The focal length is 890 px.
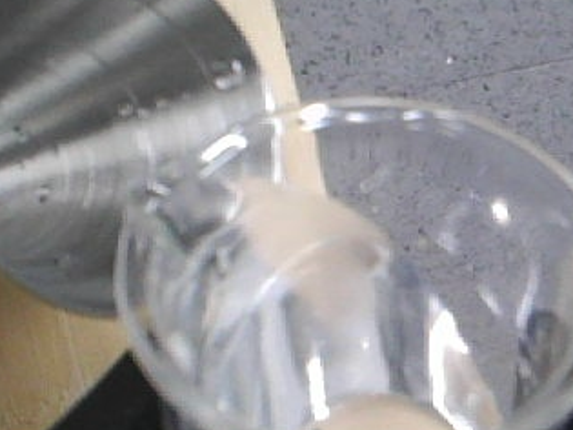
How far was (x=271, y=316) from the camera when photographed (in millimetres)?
124

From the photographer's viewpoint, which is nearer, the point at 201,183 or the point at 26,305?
the point at 201,183

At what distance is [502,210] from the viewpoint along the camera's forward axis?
0.359ft

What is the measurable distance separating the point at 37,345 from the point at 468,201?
0.15 meters

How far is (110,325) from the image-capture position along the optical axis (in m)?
0.25

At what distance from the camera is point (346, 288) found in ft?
0.41

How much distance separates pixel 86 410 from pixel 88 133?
47 millimetres

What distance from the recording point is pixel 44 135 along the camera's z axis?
127mm

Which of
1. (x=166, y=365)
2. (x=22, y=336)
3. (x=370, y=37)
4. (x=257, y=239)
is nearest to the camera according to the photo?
(x=166, y=365)

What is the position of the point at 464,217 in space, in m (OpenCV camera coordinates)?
(0.023, 0.000, 0.114)

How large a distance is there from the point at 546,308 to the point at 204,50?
57 millimetres

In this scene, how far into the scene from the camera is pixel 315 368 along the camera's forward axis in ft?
0.43

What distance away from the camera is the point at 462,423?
12.9cm

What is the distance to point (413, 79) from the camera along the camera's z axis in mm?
353

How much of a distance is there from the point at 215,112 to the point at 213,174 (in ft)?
0.07

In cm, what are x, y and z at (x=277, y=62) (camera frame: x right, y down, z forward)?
(-0.3, -5.0, 29.0)

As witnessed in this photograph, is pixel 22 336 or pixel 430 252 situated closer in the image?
pixel 430 252

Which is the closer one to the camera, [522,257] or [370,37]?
[522,257]

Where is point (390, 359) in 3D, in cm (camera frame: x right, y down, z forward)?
(1.5, 2.1, 13.0)

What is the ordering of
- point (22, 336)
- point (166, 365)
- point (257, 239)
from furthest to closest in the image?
1. point (22, 336)
2. point (257, 239)
3. point (166, 365)

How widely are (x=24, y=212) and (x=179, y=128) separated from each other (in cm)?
2.3

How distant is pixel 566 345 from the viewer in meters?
0.10

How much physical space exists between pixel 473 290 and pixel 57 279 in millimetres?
54
